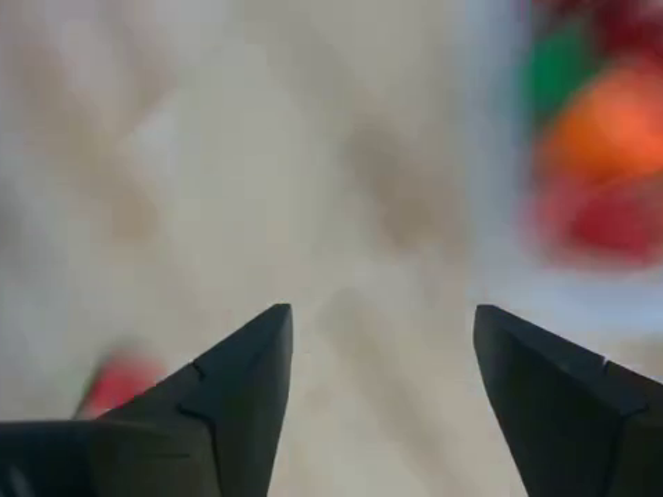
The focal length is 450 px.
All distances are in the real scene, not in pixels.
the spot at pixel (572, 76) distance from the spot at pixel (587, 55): 0.009 meters
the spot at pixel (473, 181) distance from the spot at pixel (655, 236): 0.079 meters
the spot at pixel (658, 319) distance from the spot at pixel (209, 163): 0.230 meters
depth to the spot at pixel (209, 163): 0.241 meters
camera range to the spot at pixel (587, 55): 0.171 meters
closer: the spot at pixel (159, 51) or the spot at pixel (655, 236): The spot at pixel (655, 236)
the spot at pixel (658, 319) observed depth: 0.194 meters
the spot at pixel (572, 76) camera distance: 0.173 meters
